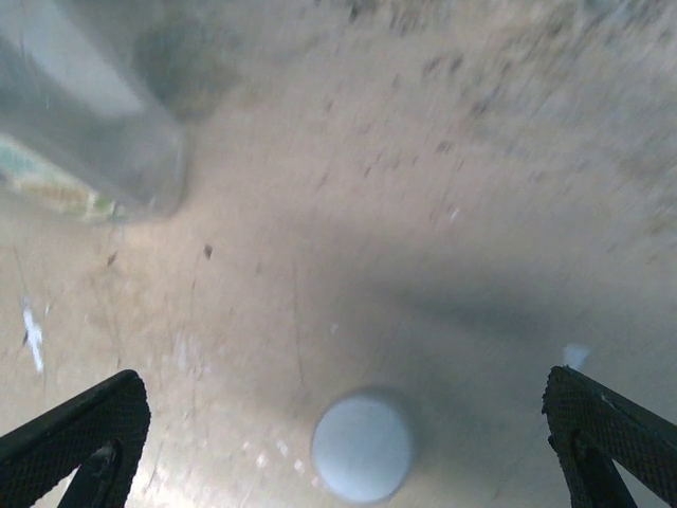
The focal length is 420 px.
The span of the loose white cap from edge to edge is 4 cm.
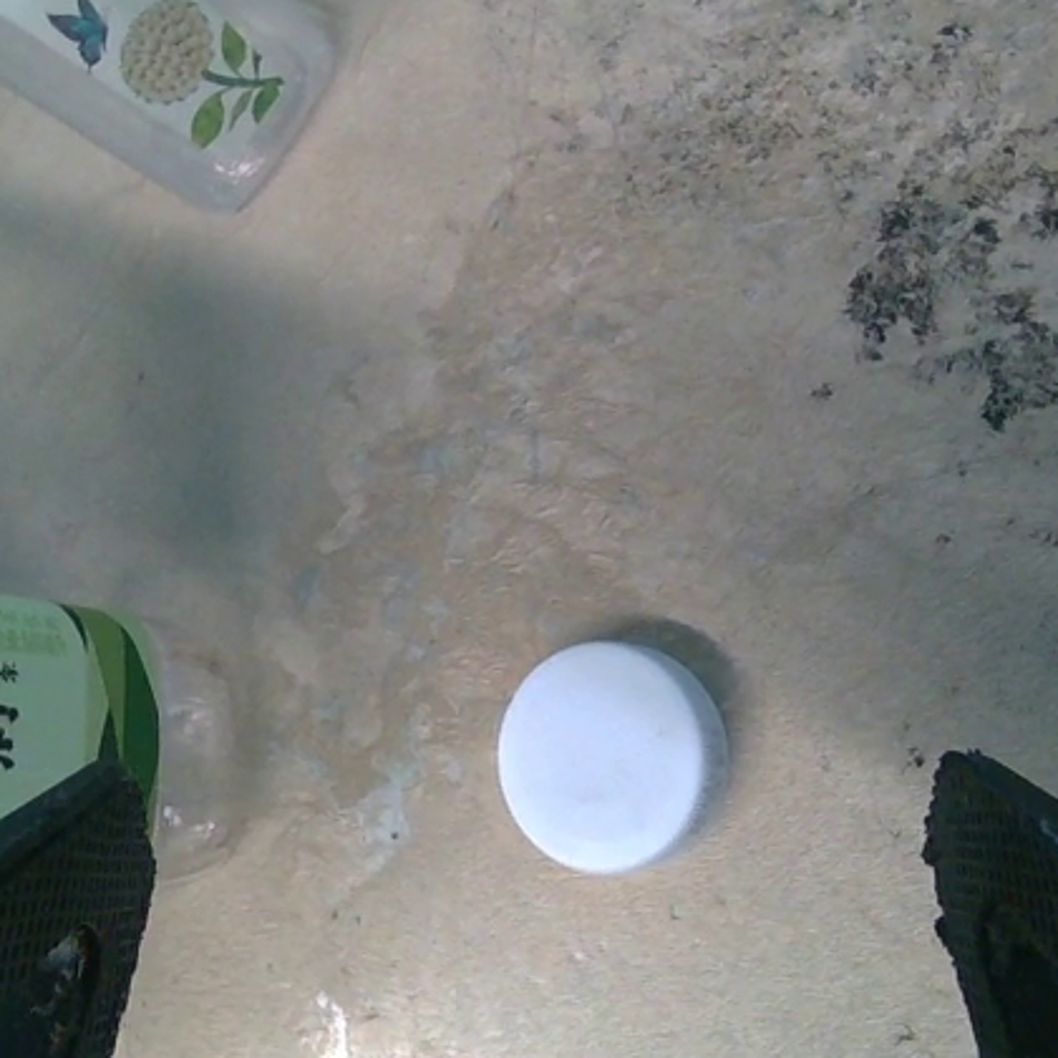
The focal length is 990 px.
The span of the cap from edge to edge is 4 cm.
